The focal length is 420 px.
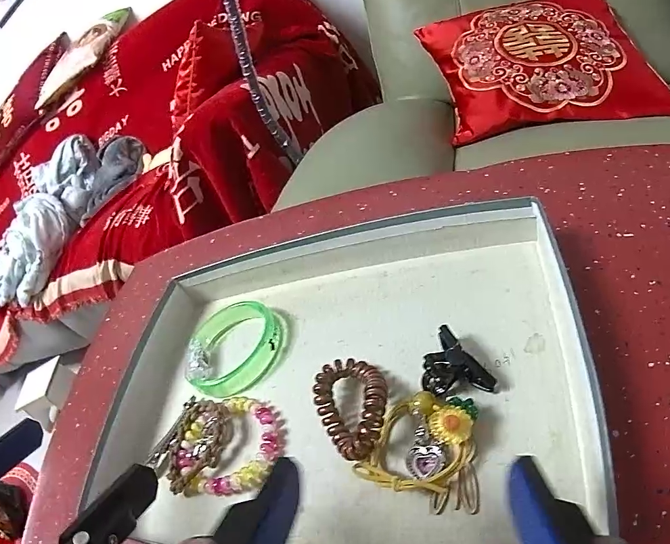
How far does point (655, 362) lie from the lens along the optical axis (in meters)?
0.16

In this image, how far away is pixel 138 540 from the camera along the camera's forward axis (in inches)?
8.11

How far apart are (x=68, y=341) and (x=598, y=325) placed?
1.59 m

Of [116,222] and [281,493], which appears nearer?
[281,493]

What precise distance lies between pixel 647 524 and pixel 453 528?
0.09 m

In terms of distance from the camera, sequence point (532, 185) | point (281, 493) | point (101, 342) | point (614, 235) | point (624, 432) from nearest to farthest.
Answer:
point (281, 493)
point (624, 432)
point (614, 235)
point (532, 185)
point (101, 342)

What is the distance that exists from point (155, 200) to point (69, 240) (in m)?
0.45

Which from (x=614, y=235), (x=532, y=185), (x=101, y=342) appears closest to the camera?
(x=614, y=235)

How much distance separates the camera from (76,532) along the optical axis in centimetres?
10.5

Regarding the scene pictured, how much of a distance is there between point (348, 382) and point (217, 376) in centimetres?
10.5

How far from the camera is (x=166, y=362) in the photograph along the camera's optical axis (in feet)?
1.02

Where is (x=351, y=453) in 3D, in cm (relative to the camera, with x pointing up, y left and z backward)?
(-8.4, -0.6, -18.1)

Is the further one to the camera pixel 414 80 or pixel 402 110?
pixel 414 80

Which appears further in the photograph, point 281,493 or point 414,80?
point 414,80

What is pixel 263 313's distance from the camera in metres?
0.29

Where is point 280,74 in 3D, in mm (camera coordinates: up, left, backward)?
(480, 144, -920)

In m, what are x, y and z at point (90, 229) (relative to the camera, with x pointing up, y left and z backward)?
(0.165, 0.734, -1.096)

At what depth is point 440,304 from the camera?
24.6cm

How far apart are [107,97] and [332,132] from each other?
1.17 m

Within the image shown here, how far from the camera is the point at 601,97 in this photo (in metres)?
0.52

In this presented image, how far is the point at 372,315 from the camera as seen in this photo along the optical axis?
0.26 meters

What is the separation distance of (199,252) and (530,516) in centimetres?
42.6

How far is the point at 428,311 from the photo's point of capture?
24.5cm
